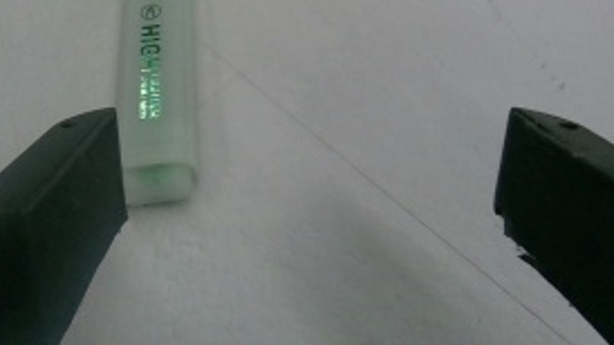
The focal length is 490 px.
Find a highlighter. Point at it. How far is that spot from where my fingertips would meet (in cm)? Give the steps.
Where the fingertips would meet: pixel (304, 135), depth ≈ 11.2 cm
Highlighter: pixel (153, 75), depth ≈ 15.2 cm
Forward = object depth − fingertip depth = 15.2 − 11.2 = 4.0 cm
Right of the fingertips ≈ -4.4 cm
Down from the fingertips ≈ -1.6 cm
Distance = √(forward² + right² + down²) = √(4.0² + (-4.4)² + (-1.6)²) = 6.2 cm
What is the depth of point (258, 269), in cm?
13.7
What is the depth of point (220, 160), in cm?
15.4
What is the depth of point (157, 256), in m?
0.139
